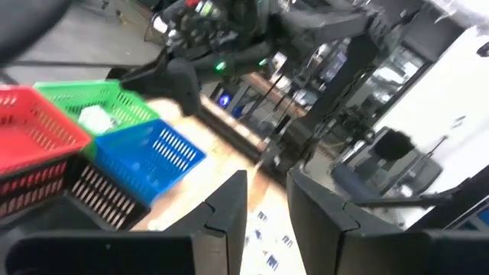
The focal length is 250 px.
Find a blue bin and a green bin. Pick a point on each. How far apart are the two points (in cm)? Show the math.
Blue bin: at (148, 156), depth ≈ 43.2 cm
Green bin: at (73, 95), depth ≈ 38.4 cm
Difference across the image ≈ 14.0 cm
Depth difference = 43.2 − 38.4 = 4.8 cm
Total distance = √(difference across the image² + depth difference²) = √(14.0² + 4.8²) = 14.8 cm
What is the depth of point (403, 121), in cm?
390.2
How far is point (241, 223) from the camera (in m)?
0.08
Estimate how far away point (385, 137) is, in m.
2.51
